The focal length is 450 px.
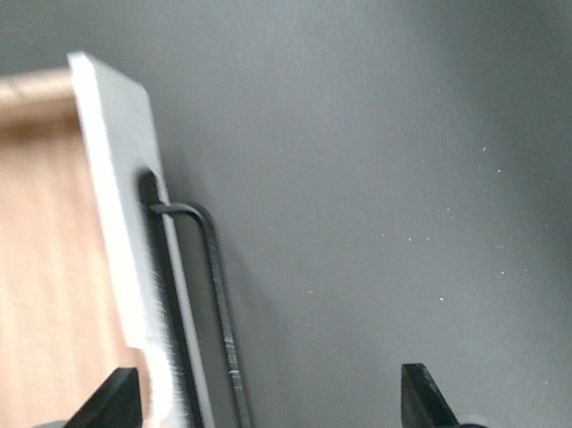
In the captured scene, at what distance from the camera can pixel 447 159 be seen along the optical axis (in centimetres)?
38.3

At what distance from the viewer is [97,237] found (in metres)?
0.29

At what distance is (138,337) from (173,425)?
0.169ft

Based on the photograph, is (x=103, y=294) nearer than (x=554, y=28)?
Yes

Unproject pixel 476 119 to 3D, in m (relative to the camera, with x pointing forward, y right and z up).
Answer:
(0.378, 0.163, 0.081)

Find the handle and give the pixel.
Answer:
(227, 334)

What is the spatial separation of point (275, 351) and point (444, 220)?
19.3 centimetres

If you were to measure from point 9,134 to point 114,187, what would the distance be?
0.379 ft

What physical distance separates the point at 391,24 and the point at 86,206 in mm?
279

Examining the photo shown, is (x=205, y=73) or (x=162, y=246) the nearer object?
(x=162, y=246)

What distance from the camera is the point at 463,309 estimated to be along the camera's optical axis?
1.294 ft

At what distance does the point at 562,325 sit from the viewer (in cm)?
38.9

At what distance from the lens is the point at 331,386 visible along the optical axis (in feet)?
1.35

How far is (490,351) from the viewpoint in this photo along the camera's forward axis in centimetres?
39.6

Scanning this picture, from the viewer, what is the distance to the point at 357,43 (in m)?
0.38

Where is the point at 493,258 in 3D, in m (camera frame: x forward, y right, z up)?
(0.388, 0.184, -0.039)

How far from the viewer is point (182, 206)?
0.844 feet

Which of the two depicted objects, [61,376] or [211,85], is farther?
[211,85]
